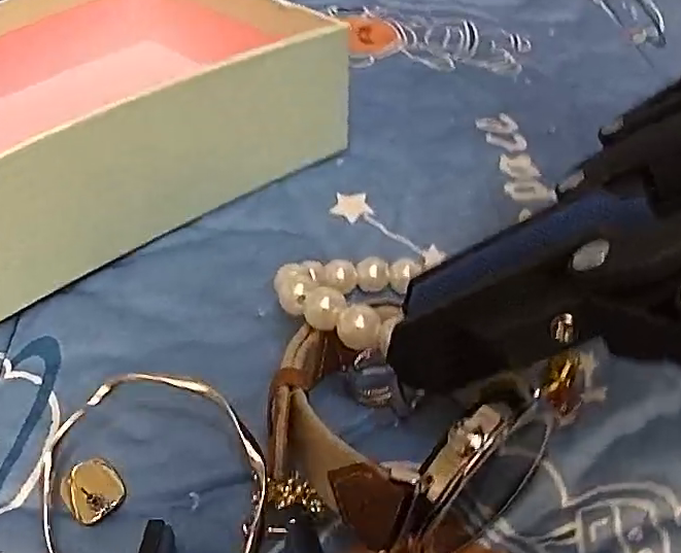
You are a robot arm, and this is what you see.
Input: From this vantage point, how far off is the surface at (113, 382)? Round it. Tell me briefly.
Output: 6 in, roughly.
Input: Pick the farther one: the surface at (544, 28) or the surface at (640, 320). Tell me briefly.
Output: The surface at (544, 28).
Input: Could you estimate how far the surface at (226, 349) is from the camera? Round it. Tell me briefly.
Output: Its depth is about 6 in.
Input: Is it the surface at (465, 187) or the surface at (5, 84) that's farther from the camera? Tell me briefly.
Output: My answer is the surface at (5, 84).
